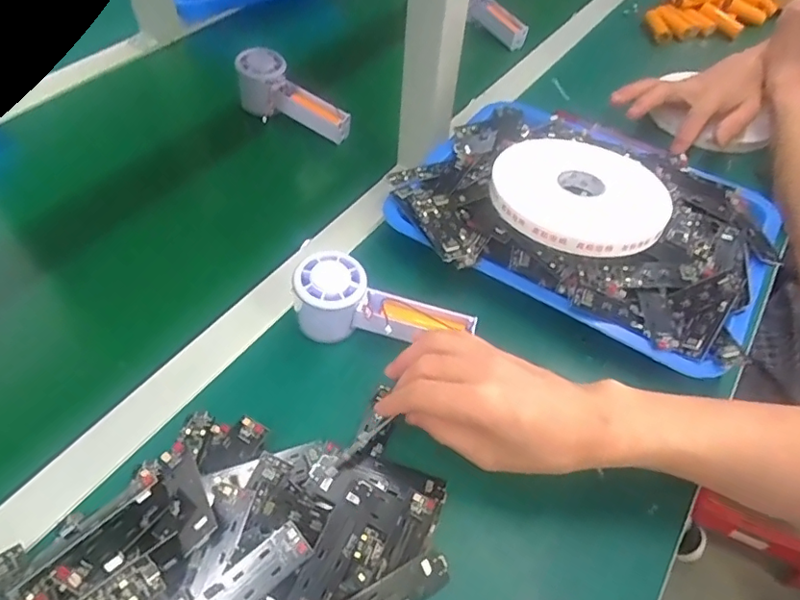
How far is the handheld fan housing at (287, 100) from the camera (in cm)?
63.1
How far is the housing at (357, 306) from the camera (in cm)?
44.4
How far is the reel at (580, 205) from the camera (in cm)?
46.9
